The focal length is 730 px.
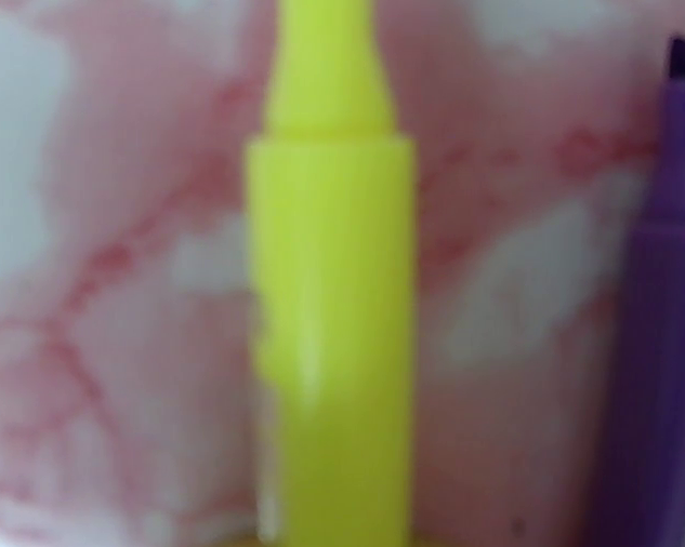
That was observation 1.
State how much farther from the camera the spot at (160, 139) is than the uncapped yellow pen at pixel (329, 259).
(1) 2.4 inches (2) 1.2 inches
(2)
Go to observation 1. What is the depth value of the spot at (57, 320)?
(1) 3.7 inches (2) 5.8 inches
(1)
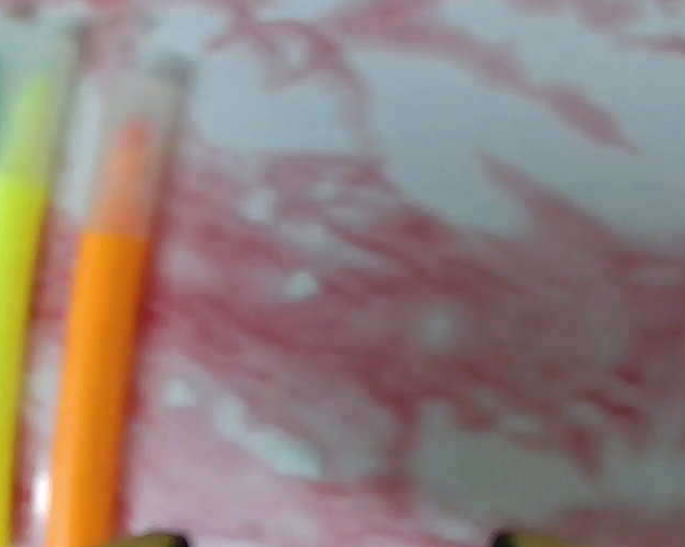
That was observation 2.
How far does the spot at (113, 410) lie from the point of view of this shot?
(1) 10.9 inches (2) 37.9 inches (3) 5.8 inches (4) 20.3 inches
(3)
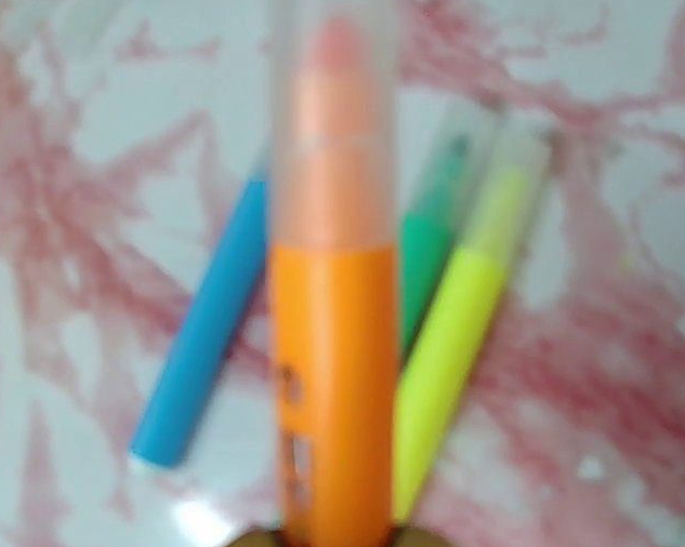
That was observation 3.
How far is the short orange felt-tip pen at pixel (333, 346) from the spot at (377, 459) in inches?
0.6 inches
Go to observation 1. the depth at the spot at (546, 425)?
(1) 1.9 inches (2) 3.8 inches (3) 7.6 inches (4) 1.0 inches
(2)
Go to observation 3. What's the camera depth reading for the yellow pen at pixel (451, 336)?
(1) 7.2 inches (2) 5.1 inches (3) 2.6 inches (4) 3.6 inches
(1)
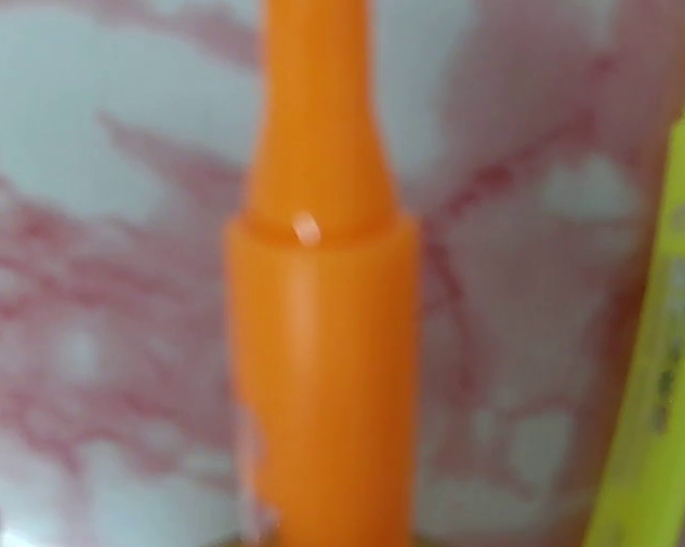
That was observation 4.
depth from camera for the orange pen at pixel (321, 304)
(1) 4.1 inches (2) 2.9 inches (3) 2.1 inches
(3)
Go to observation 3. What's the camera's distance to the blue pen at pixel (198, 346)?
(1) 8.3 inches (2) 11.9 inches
(1)
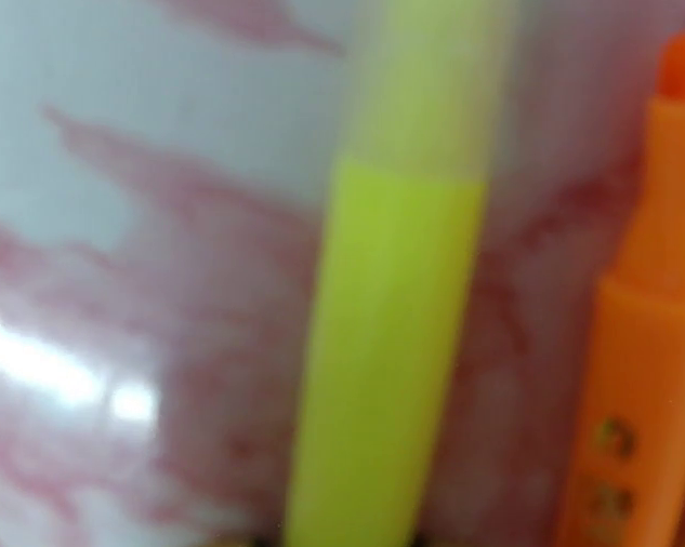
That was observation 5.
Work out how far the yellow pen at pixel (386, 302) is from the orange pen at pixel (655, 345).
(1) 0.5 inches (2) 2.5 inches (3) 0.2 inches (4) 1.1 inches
(4)
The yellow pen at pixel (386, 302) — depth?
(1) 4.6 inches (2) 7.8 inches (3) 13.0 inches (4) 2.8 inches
(4)
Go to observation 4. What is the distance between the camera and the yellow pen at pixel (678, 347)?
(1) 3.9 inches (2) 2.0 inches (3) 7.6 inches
(1)
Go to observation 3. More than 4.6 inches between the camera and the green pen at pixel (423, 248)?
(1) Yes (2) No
(1)
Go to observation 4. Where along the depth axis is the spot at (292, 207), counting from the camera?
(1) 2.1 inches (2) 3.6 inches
(1)
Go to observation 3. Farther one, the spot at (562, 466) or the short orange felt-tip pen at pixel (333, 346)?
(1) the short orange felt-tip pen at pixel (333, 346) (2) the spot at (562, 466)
(2)
